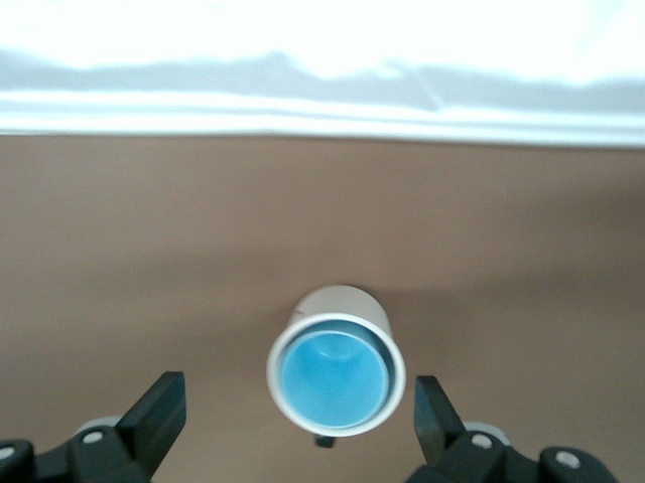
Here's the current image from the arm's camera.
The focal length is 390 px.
Question: Locate a blue cup and estimate the distance from the camera (meters).
Answer: x=335, y=380, 0.294 m

